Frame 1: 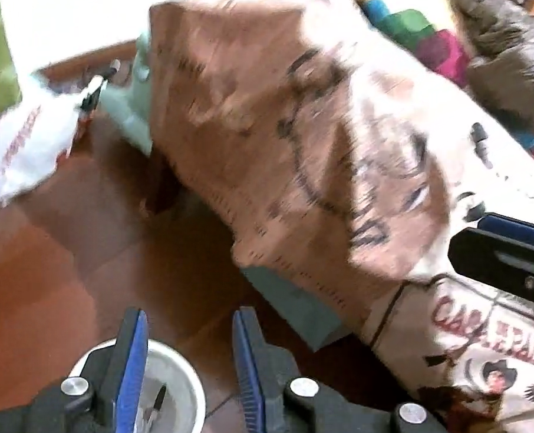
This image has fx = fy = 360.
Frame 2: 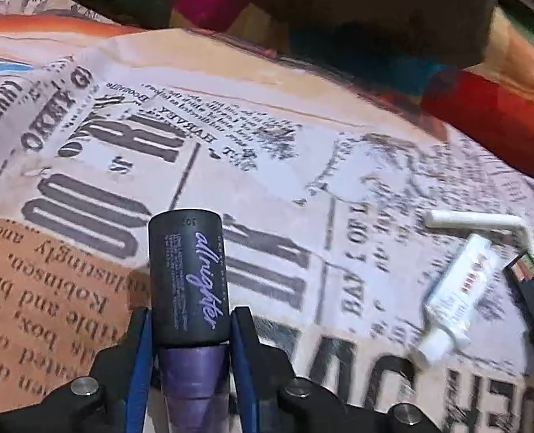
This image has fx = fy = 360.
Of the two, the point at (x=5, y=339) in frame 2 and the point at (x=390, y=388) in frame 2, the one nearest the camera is the point at (x=5, y=339) in frame 2.
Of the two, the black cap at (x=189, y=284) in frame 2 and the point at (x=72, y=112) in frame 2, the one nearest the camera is the black cap at (x=189, y=284) in frame 2.
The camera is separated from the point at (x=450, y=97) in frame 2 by 312 mm.
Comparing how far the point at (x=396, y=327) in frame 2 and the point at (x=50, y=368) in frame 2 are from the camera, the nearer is the point at (x=50, y=368) in frame 2.
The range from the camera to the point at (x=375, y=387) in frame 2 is 134 mm.
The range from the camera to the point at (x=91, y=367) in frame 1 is 81 mm.
